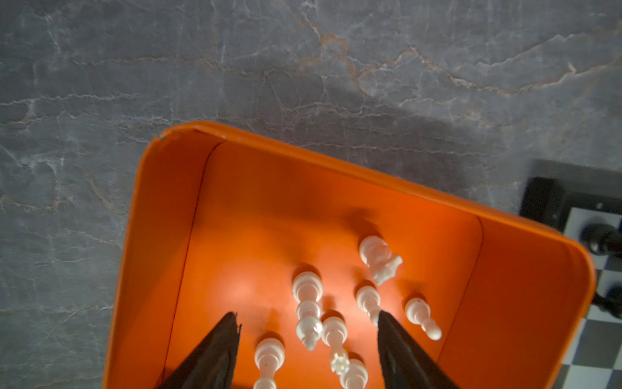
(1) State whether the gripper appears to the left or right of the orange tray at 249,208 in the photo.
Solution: Right
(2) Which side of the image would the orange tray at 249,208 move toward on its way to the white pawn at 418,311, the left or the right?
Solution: Right
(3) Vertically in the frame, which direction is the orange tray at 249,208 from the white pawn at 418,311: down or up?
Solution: Up
